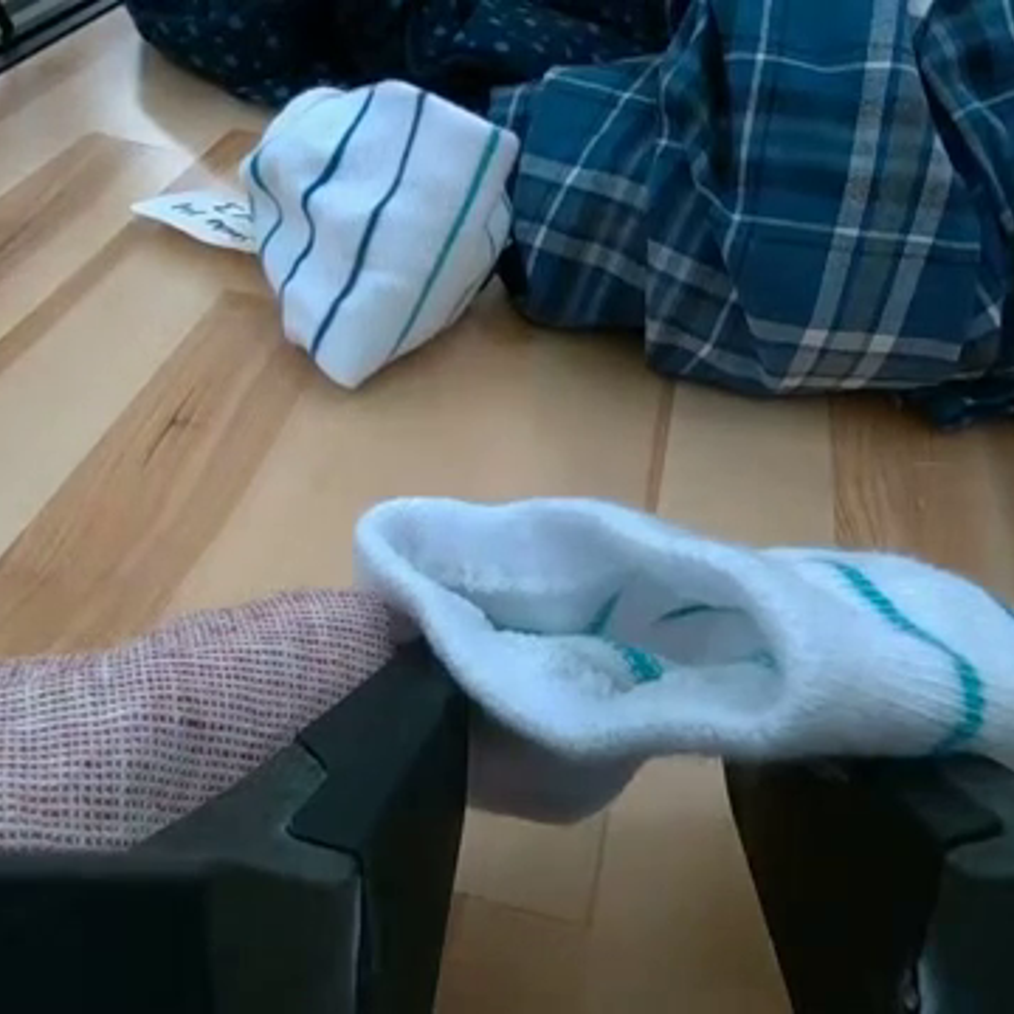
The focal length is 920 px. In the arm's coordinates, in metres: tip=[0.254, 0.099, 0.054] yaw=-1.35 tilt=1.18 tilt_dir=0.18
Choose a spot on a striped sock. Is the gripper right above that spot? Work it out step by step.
Striped sock: at (770, 649)
Going straight down, the gripper lands at: (586, 668)
Error right in the picture ≈ 0.009 m
Error up in the picture ≈ -0.021 m (measured parallel to the ground, though from here the point appears above the landing spot)
Picture right, in the arm's axes = (cos(yaw), sin(yaw)) = (cos(-1.35), sin(-1.35)) = (0.219, -0.976)
Picture up, in the arm's axes = (-sin(yaw), cos(yaw)) = (0.976, 0.219)
Move = error right * picture right + error up * picture up = 0.009 * (0.219, -0.976) + (-0.021) * (0.976, 0.219) = (-0.019, -0.013) m
Goal = tip + move = (0.254, 0.099) + (-0.019, -0.013) = (0.235, 0.086) m
Distance to move = sqrt((-0.019)^2 + (-0.013)^2) = 0.023 m
Lined up (within 0.02 m)? 0.023 >= 0.02, so no
